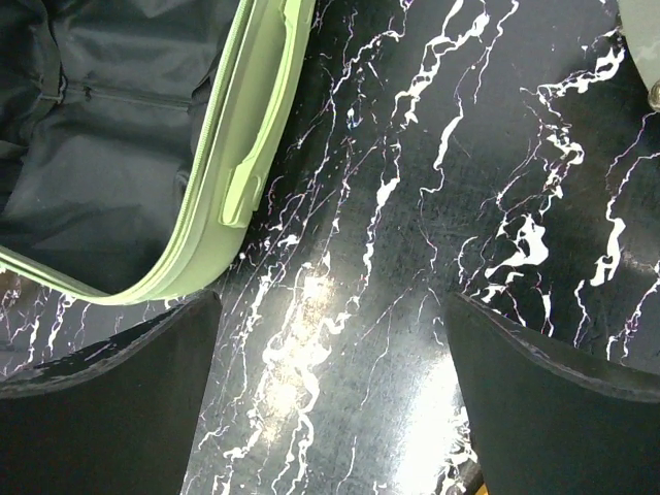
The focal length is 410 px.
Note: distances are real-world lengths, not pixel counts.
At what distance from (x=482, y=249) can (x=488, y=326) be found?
232mm

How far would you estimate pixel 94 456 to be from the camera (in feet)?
0.242

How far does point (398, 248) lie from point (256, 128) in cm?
15.4

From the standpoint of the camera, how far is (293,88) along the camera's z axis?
0.325 m

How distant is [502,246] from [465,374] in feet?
0.714

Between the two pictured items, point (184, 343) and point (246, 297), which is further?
point (246, 297)

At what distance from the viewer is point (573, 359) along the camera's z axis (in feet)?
0.281

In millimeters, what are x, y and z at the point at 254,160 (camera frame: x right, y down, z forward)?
(-62, -71, 311)

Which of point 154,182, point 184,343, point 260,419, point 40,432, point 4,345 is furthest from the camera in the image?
point 4,345

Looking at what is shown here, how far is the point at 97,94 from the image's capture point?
1.613 feet

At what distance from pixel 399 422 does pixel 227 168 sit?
9.73 inches

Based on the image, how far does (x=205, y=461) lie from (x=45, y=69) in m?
0.512

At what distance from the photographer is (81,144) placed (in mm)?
463

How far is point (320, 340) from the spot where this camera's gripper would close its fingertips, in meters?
0.225

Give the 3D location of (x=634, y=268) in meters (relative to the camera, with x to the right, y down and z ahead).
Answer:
(0.216, 0.012, 0.287)

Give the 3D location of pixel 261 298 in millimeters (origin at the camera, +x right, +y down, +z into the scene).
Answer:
(-70, 45, 392)

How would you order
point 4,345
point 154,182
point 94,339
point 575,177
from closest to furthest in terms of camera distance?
point 575,177
point 154,182
point 94,339
point 4,345

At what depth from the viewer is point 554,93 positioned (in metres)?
0.317

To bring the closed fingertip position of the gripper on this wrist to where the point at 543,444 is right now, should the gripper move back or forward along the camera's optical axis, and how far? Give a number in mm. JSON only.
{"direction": "back", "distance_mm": 70}

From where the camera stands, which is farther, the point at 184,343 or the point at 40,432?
the point at 184,343

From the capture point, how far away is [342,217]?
1.214ft

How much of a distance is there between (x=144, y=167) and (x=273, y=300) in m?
0.203

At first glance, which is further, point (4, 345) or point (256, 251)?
point (4, 345)

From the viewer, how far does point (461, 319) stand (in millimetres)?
130

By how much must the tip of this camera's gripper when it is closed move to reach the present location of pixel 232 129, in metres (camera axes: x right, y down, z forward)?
(-0.074, -0.111, 0.151)

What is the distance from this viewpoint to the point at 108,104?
0.482 meters

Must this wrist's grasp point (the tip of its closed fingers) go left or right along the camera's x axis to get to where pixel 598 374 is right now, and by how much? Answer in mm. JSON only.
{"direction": "right", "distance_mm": 51}
